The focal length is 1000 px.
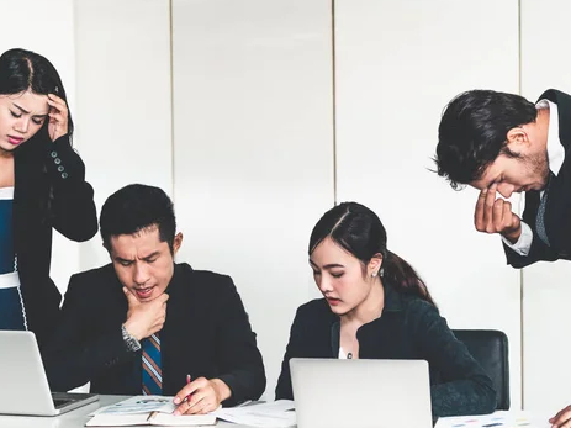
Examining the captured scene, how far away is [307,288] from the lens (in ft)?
13.4

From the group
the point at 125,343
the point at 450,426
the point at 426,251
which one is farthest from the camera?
the point at 426,251

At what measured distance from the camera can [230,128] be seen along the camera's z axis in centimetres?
415

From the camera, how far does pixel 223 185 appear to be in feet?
13.7

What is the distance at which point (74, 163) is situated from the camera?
2864 millimetres

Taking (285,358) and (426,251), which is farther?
(426,251)

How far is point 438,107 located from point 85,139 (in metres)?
1.52

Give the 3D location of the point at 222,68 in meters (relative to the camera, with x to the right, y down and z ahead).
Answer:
(-0.26, -0.61, 4.16)

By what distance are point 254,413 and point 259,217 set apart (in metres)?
1.87

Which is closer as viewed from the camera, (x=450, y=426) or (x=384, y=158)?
(x=450, y=426)

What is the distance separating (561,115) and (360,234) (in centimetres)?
66

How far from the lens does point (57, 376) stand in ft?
8.36

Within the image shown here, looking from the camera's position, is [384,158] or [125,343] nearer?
[125,343]

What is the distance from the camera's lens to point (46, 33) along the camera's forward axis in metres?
4.11

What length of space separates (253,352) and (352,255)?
1.29ft

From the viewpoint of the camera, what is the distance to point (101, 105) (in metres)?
4.30

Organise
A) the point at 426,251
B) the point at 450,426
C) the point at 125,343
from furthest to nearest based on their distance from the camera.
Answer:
the point at 426,251
the point at 125,343
the point at 450,426

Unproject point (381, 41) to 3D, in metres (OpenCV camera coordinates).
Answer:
(0.38, -0.69, 4.00)

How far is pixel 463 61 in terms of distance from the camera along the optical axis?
12.8 feet

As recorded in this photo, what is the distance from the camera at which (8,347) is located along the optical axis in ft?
7.32

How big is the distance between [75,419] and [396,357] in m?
0.81

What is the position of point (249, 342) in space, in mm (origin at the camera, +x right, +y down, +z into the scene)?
(-98, 352, 2744)

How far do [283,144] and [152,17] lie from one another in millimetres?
797
